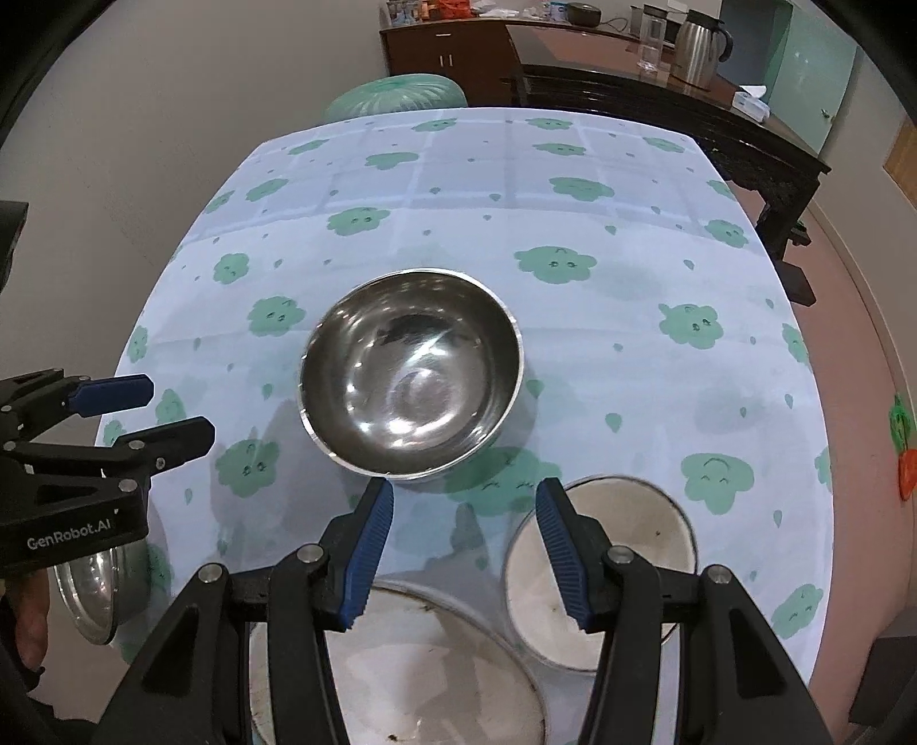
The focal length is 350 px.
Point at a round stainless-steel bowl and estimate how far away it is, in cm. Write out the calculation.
Position in the image: (411, 371)
Edge pixels: (310, 435), (509, 314)
Size in the image = sqrt((509 - 310)^2 + (435 - 314)^2) = 233 px
Real size ≈ 12.7 cm
Depth = focal length * real size / size in the image = 350 * 12.7 / 233 = 19.1 cm
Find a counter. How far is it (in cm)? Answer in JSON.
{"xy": [573, 188], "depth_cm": 31.3}
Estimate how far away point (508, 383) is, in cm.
17.8
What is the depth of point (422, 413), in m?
0.20
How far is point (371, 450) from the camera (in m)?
0.19
